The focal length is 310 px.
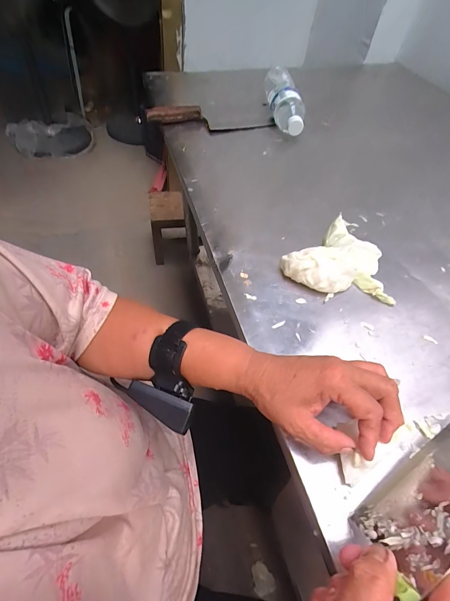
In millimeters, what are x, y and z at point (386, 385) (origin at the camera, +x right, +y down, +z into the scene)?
(139, 73, 264)

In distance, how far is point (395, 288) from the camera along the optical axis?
42.3 cm

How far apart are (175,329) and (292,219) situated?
0.918 ft

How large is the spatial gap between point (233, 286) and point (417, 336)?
23.8cm

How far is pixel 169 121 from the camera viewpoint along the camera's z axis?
675mm

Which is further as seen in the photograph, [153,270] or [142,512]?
[153,270]

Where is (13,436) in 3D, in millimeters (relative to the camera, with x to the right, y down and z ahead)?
(-126, 81, 185)

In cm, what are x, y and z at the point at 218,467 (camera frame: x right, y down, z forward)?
(-1.8, 48.2, 89.3)

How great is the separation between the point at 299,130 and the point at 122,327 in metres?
0.573

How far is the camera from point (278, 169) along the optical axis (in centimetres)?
60.2

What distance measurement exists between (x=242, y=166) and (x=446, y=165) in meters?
0.420

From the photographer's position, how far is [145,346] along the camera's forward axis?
31.0cm

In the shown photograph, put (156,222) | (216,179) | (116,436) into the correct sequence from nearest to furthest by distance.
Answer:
(116,436)
(216,179)
(156,222)

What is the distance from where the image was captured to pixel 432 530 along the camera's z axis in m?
0.204

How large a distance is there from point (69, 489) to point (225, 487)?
0.804m

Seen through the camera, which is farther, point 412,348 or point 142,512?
point 412,348

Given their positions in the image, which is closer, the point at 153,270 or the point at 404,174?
the point at 404,174

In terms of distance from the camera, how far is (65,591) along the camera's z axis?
199 millimetres

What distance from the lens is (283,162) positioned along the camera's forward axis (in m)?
0.619

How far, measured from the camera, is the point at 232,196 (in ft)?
1.697

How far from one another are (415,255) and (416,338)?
0.535ft

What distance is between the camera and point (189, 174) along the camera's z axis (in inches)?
21.97

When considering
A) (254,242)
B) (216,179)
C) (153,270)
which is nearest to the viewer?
(254,242)
